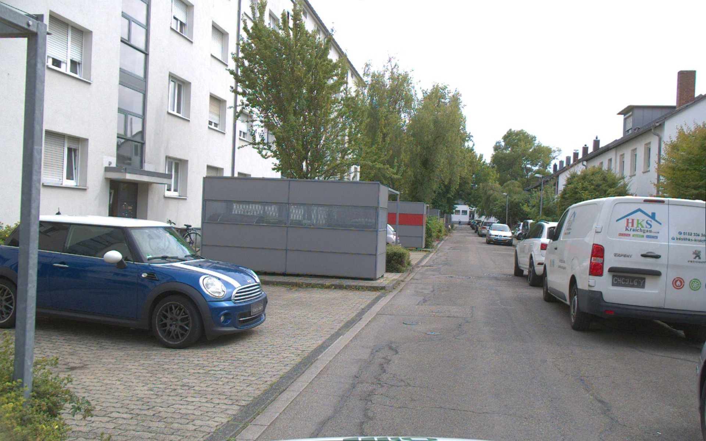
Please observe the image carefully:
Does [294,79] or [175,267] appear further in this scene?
[294,79]

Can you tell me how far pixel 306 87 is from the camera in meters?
18.5

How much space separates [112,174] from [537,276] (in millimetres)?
12092

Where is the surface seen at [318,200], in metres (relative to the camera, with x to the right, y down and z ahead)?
(-0.98, -0.37, 14.49)

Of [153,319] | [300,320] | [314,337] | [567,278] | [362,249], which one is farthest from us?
[362,249]

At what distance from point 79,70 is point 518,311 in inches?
526

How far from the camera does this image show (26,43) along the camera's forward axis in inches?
109

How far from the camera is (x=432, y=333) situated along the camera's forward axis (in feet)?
26.3

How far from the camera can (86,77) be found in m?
16.5

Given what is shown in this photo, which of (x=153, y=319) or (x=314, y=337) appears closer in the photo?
(x=153, y=319)

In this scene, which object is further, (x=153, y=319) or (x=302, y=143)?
(x=302, y=143)

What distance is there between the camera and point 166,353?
667cm

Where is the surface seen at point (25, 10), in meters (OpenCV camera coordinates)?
(-1.53, -0.90, 2.72)

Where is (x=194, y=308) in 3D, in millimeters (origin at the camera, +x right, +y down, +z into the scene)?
(-1914, 1022, 6934)

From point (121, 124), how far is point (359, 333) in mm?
14969

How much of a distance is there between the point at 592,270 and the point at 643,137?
2592 cm

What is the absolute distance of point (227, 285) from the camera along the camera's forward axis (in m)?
7.16

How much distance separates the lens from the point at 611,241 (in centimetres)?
791

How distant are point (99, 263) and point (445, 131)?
123 feet

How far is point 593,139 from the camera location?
59.5 m

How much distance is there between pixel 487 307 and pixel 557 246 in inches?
64.3

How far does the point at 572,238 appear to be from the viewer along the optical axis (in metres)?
9.56

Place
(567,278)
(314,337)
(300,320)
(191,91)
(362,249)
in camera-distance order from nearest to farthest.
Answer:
1. (314,337)
2. (300,320)
3. (567,278)
4. (362,249)
5. (191,91)
